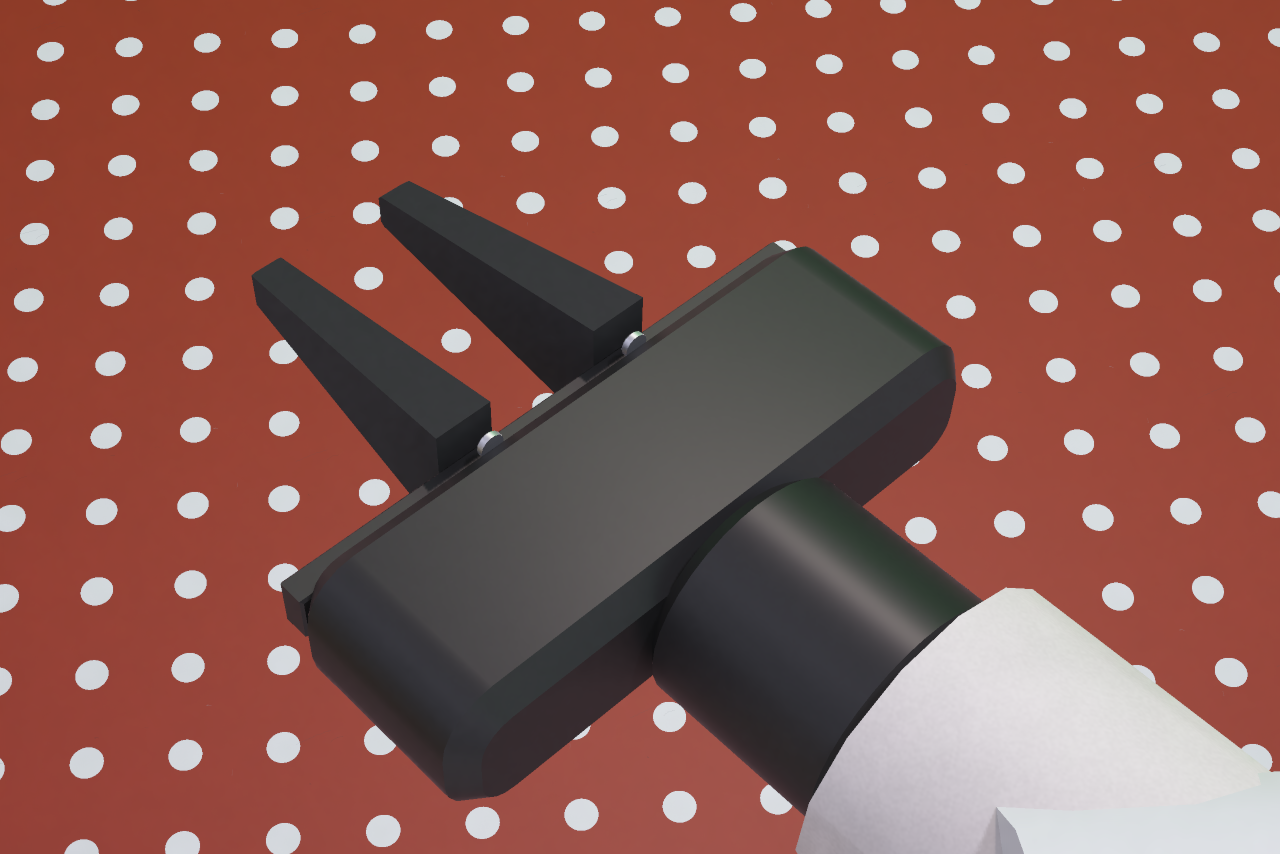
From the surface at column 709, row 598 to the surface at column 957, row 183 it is 112.6 cm.
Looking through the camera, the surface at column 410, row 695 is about 31.3 cm away.
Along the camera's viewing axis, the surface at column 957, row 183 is 140.8 cm out.
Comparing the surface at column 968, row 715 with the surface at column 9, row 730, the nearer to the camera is the surface at column 968, row 715.
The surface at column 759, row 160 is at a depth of 141.6 cm.
